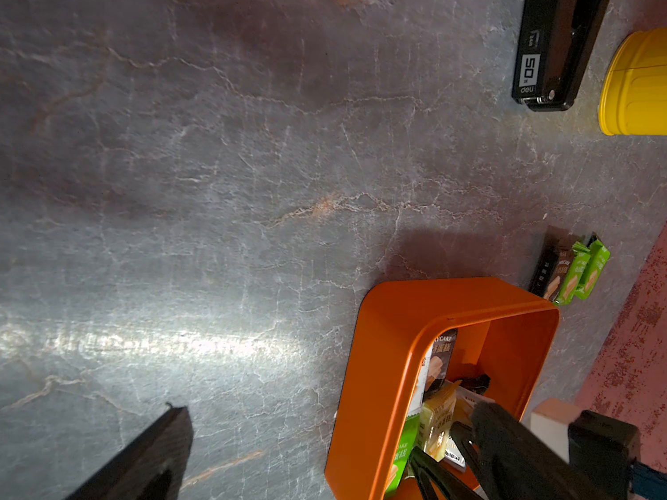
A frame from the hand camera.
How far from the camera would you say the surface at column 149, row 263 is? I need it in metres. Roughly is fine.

The estimated depth of the surface at column 149, row 263 from the camera is 0.14 metres.

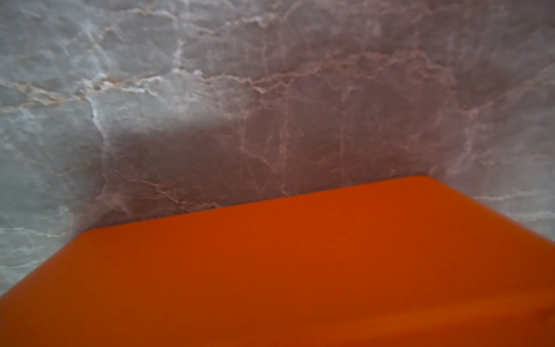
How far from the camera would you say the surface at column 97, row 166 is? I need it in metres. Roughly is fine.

The estimated depth of the surface at column 97, row 166 from the camera is 0.08 metres.

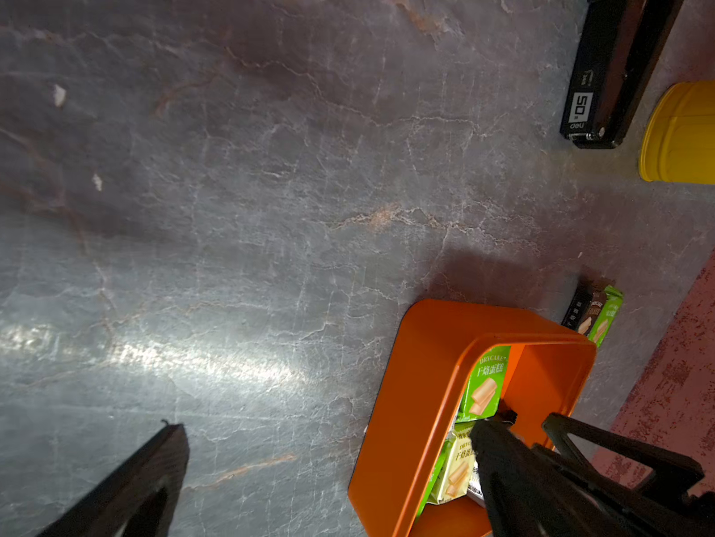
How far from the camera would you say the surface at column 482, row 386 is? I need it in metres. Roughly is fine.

The estimated depth of the surface at column 482, row 386 from the camera is 0.26 metres.

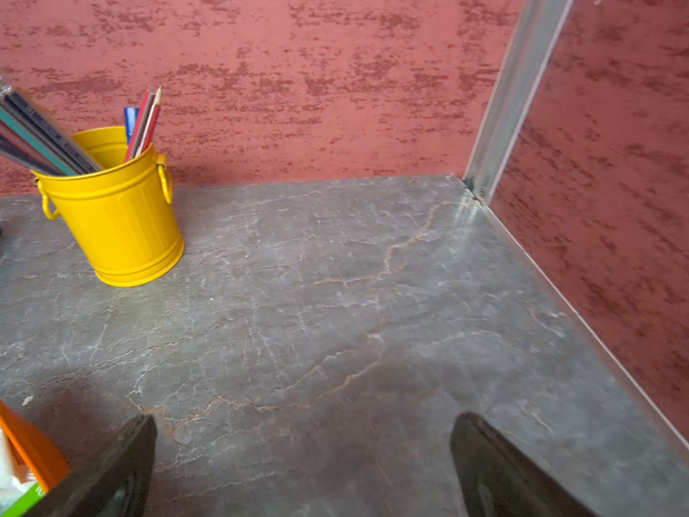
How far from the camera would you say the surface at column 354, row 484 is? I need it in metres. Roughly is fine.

The estimated depth of the surface at column 354, row 484 from the camera is 0.20 metres.

